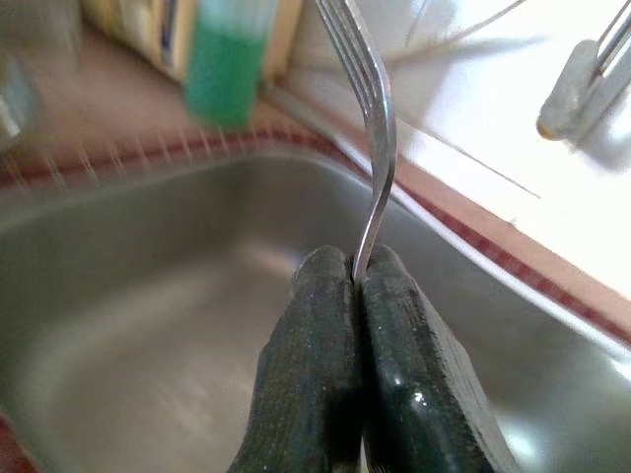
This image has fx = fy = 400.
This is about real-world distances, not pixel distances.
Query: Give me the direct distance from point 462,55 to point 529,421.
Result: about 32.9 cm
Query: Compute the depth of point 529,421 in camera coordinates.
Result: about 33.2 cm
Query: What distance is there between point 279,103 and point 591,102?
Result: about 27.3 cm
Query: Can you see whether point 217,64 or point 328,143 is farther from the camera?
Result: point 328,143
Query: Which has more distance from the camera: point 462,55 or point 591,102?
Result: point 462,55
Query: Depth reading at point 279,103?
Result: about 41.4 cm
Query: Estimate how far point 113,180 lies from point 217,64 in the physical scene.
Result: about 12.0 cm
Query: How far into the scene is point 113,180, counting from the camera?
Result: about 26.0 cm
